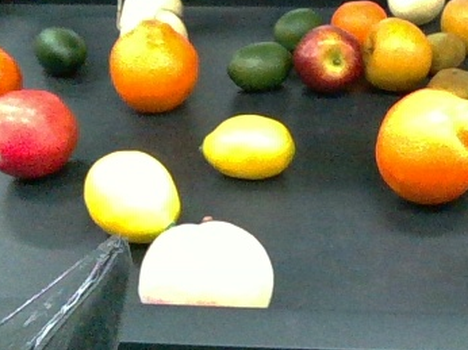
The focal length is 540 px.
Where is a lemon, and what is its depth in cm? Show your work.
Position in the image: (248, 147)
Endpoints: (200, 147), (295, 147)
Size in the image = 295 − 200 = 95 px
Real size ≈ 8.9 cm
Distance = focal length × real size / size in the image = 540 × 8.9 / 95 = 50.6 cm
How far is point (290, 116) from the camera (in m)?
0.614
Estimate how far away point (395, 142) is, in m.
0.444
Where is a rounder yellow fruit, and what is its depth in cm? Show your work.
Position in the image: (130, 196)
Endpoints: (96, 222), (167, 168)
Size in the image = √((167 − 96)² + (222 − 168)²) = 89 px
Real size ≈ 6.9 cm
Distance = focal length × real size / size in the image = 540 × 6.9 / 89 = 41.9 cm
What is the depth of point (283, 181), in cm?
50.1
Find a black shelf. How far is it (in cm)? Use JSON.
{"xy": [315, 239], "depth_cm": 43.4}
